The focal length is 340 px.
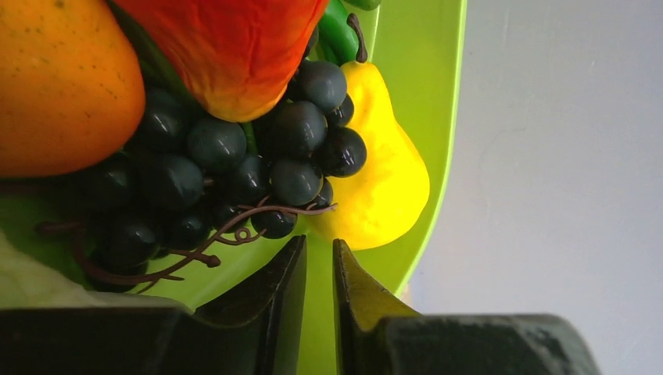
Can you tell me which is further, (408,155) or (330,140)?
(408,155)

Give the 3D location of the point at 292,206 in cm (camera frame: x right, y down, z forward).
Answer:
(-1.5, 0.6, 12.0)

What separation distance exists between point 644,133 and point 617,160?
0.025m

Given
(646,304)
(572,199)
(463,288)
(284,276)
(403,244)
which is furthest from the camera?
(463,288)

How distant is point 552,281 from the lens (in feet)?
1.127

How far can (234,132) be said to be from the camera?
0.343 feet

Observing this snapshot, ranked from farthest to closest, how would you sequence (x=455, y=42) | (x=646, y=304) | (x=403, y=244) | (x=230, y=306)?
1. (x=646, y=304)
2. (x=403, y=244)
3. (x=455, y=42)
4. (x=230, y=306)

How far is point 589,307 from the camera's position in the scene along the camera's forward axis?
33.9 centimetres

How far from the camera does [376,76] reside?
15.5 cm

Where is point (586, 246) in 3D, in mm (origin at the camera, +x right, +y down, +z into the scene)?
(221, 51, 295)

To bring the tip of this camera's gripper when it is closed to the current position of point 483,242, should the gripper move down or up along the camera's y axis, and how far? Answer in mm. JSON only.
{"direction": "down", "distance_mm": 33}

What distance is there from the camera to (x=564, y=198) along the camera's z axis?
0.276 metres

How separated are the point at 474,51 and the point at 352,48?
0.445 feet

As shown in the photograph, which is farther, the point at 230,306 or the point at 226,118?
the point at 226,118

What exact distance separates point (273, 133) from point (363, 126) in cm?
5.3

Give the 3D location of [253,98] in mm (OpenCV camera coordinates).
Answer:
(-22, -24, 91)

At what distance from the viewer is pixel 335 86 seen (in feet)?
0.370

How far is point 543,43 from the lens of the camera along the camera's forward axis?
215 mm

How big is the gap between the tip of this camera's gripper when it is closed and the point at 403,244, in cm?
5.6

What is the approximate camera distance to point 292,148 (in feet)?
0.360

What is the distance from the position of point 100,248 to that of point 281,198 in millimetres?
56

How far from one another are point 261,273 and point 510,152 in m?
0.248

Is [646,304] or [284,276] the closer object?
[284,276]

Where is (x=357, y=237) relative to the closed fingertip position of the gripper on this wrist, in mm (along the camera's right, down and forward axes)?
(17, -3, 2)

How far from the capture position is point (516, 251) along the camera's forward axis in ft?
1.128

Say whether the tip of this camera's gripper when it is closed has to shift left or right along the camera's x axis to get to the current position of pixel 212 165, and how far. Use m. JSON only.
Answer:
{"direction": "left", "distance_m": 0.031}

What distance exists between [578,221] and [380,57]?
233mm
